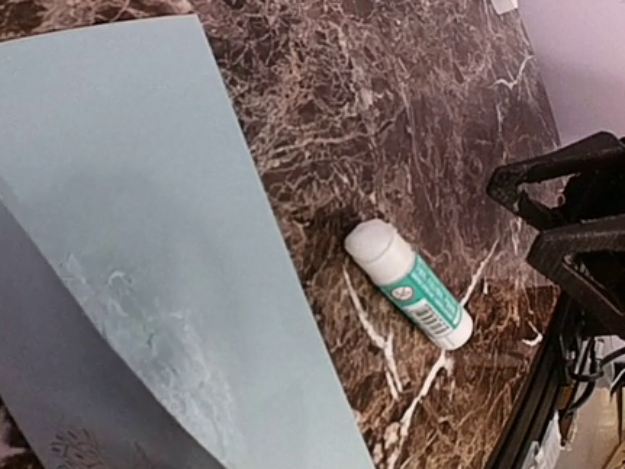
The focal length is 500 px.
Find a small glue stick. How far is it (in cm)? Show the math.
Location: (376, 247)
Opposite edges: (391, 301), (429, 267)
Size in the image = sqrt((429 - 391)^2 + (301 - 267)^2) = 51 px
Actual size ≈ 2.2 cm
Distance = focal length * actual size / size in the image = 500 * 2.2 / 51 = 21.6 cm
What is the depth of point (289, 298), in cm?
18.1
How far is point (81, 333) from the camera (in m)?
0.10
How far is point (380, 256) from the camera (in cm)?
20.1
